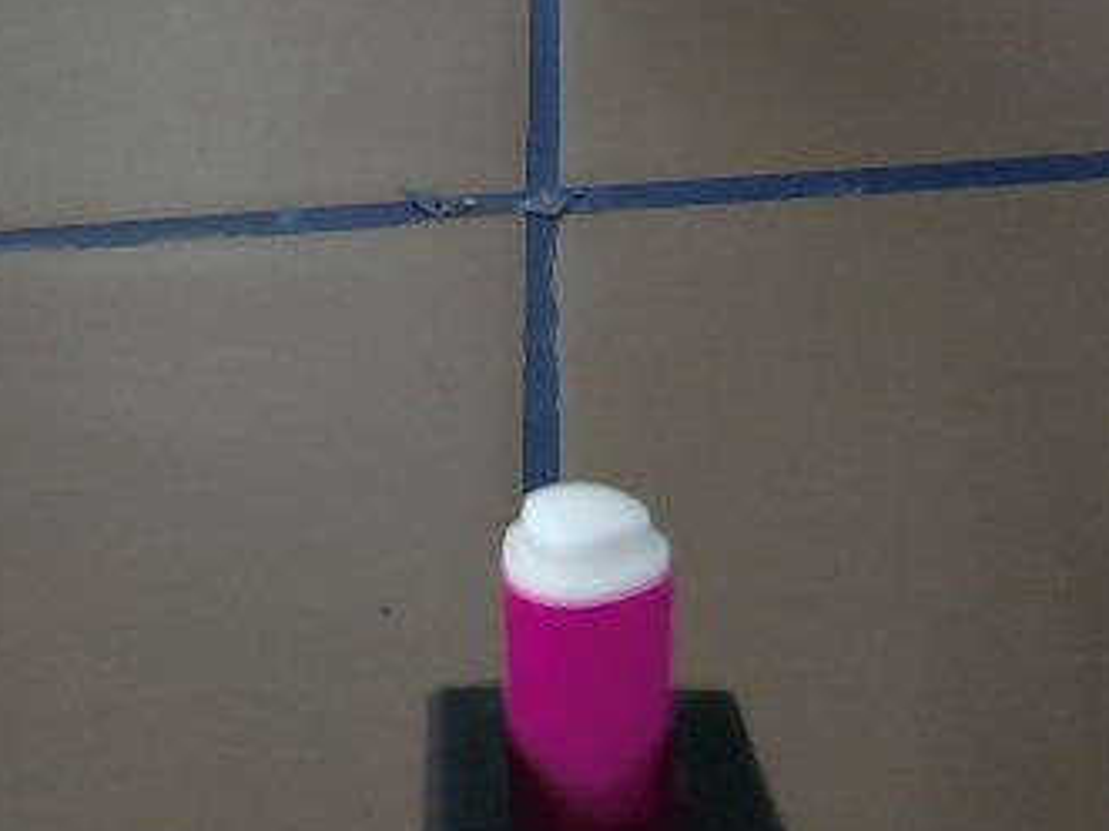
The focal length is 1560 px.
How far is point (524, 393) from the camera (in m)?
0.428
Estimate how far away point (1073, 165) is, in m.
0.450
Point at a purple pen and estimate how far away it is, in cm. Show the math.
Position in the image: (588, 581)
Opposite edges: (514, 757), (665, 757)
Size in the image = 665 − 514 = 151 px
True size ≈ 1.4 cm
Distance = focal length × true size / size in the image = 1560 × 1.4 / 151 = 14.5 cm
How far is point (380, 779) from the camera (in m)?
0.368
